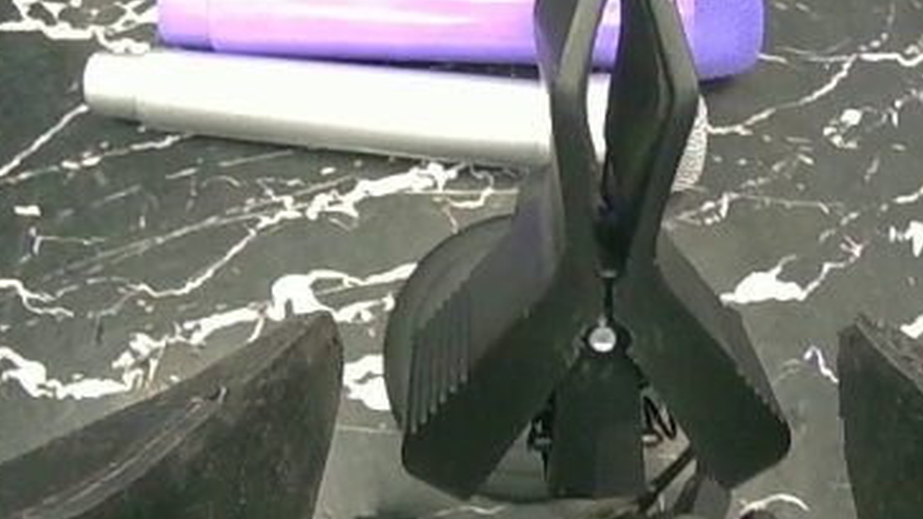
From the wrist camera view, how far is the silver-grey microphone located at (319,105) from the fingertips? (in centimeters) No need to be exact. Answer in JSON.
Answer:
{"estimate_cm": 25}
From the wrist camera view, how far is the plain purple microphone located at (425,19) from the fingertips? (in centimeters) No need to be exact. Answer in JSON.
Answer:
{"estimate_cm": 26}
